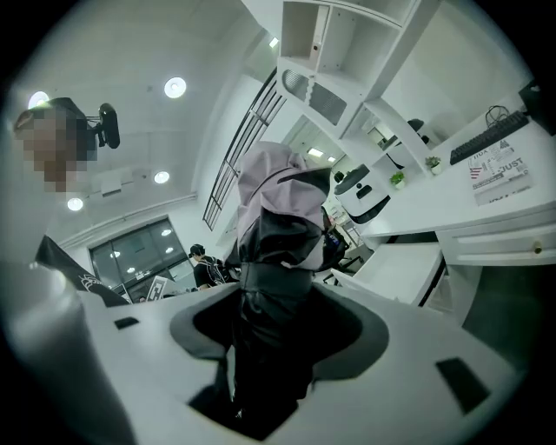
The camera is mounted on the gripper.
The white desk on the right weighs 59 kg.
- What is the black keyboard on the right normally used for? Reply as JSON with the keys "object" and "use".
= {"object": "keyboard", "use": "typing text and commands into a computer"}
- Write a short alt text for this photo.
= A fisheye view of a bright white office-like room, with a dark gripper holding a bundle of grey and black material in the middle.
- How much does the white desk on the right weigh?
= The white desk on the right weighs 59 kg.
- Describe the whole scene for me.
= This is a wide, distorted view of a bright room with white walls, white furniture and round ceiling lights. A bundle of grey and black material is in the centre, with a desk holding a keyboard and papers on the right. On the left are a person with a blurred face and, further back, another person in dark clothing.
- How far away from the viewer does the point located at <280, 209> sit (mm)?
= 91
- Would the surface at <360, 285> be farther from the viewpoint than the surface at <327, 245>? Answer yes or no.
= no
